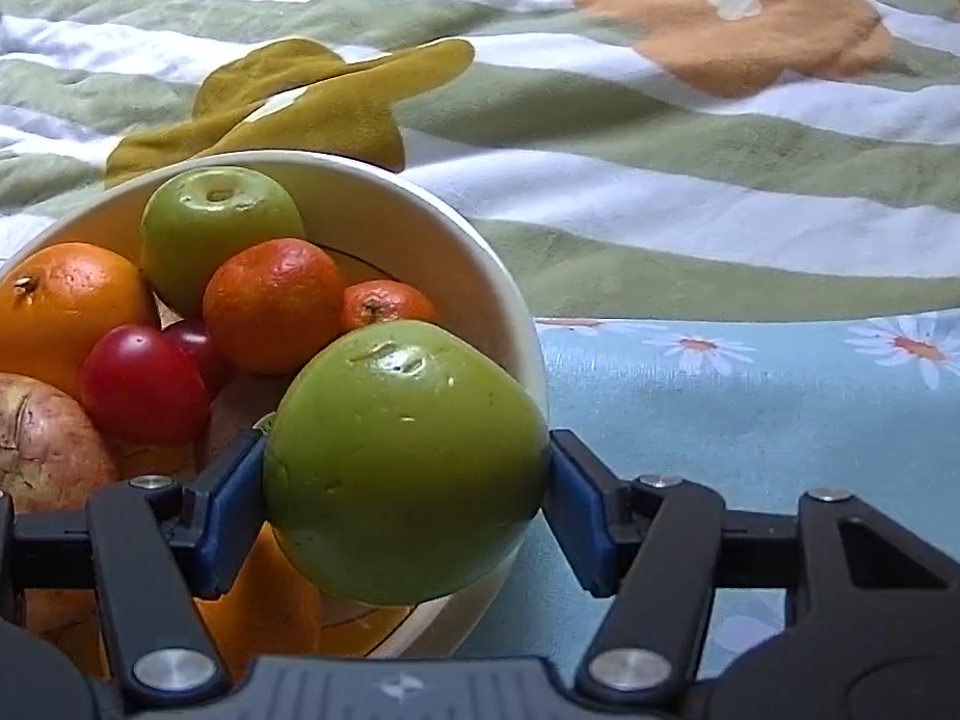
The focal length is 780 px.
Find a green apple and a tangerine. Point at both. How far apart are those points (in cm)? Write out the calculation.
Green apple: pixel (218, 227), depth ≈ 22.4 cm
Tangerine: pixel (275, 304), depth ≈ 19.7 cm
Gap in the image plane ≈ 3.0 cm
Depth gap = 22.4 − 19.7 = 2.7 cm
Total distance = √(gap in the image plane² + depth gap²) = √(3.0² + 2.7²) = 4.0 cm
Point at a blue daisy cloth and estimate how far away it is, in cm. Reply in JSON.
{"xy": [857, 414], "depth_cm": 20.6}
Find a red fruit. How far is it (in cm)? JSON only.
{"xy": [140, 382], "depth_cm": 19.3}
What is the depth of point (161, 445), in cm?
19.3
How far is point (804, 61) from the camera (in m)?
0.56
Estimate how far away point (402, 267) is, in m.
0.24
